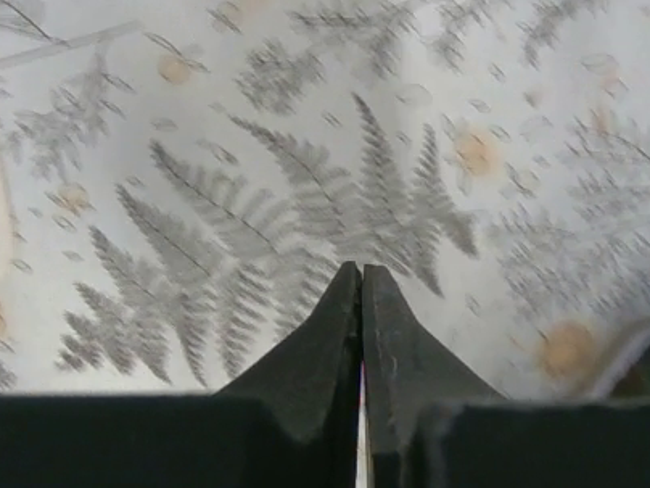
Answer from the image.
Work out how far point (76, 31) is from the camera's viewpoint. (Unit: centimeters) Estimated at 23.6cm.
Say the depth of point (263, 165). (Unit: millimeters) About 244mm.
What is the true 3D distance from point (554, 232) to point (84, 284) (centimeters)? 16.9cm or so.
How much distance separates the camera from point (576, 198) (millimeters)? Its depth is about 245mm.
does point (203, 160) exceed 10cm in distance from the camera yes
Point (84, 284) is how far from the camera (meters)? It's about 0.253m away.
